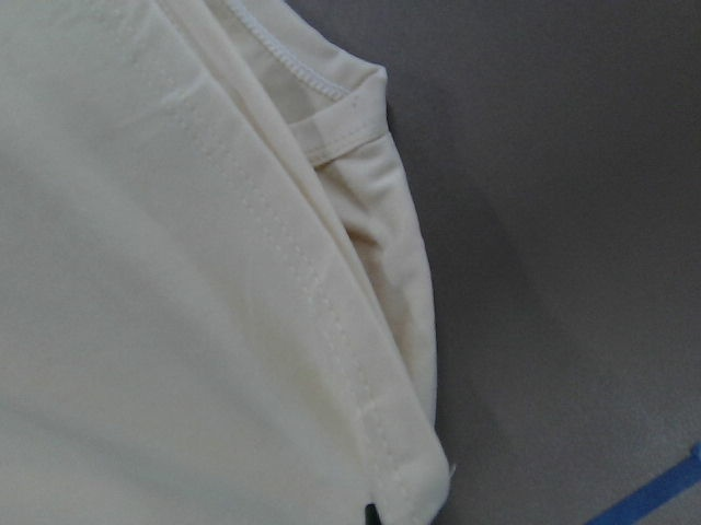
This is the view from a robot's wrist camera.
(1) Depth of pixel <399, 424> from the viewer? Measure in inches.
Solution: about 6.2 inches
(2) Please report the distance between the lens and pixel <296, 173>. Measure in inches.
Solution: about 7.2 inches
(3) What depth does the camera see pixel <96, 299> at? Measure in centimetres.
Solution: about 18.1 centimetres
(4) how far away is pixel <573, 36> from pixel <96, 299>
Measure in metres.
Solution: about 0.194 metres
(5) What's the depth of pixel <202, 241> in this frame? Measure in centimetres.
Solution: about 18.2 centimetres
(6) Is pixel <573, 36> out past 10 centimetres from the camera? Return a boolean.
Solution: true
